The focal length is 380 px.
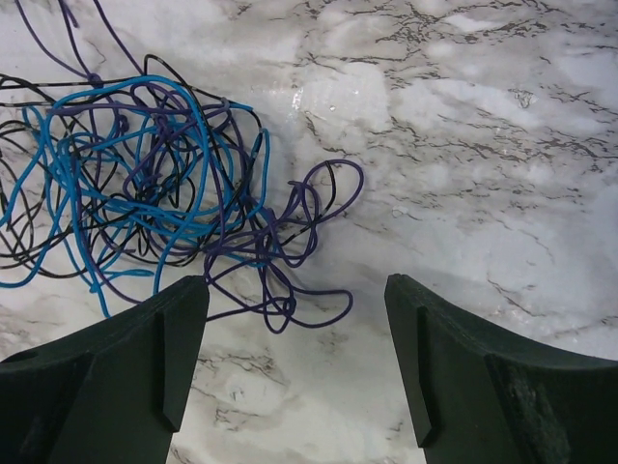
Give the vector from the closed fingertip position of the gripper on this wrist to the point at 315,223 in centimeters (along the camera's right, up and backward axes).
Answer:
(0.8, 2.5, -3.8)

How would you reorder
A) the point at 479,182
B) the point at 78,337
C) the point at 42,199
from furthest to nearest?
the point at 42,199, the point at 479,182, the point at 78,337

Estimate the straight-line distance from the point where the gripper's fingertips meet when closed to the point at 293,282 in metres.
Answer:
0.05

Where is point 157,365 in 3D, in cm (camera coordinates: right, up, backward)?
(-4.1, -3.5, -10.1)

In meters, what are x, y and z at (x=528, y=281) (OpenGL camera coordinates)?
(0.096, -0.021, -0.166)

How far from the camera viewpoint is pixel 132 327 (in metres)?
0.09

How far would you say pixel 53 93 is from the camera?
0.21m

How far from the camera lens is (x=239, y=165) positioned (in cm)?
19.2

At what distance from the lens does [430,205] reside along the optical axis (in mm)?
172

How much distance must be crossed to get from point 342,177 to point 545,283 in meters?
0.10

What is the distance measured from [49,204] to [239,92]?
139 mm

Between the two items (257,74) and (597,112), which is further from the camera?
(257,74)

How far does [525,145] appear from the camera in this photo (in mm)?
157

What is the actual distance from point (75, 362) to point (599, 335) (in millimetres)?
194

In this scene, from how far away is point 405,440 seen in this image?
0.20 metres

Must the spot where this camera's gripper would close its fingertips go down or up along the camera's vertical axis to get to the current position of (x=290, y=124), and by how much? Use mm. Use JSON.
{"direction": "up", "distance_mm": 72}

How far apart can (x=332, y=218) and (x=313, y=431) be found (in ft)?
0.39

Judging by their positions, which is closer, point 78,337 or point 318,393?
point 78,337

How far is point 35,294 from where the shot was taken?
0.806 feet

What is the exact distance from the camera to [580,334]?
0.16m

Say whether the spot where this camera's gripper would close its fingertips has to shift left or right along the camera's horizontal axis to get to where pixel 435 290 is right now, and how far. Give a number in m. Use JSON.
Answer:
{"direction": "right", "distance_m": 0.064}

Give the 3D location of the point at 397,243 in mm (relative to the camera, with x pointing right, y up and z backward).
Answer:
(40, -4, -178)

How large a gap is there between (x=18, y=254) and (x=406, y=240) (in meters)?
0.24

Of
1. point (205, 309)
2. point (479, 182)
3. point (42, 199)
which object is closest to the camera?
point (205, 309)

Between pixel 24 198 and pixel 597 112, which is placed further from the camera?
pixel 24 198

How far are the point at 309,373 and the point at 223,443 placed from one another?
3.02 inches

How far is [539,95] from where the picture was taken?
15.3cm
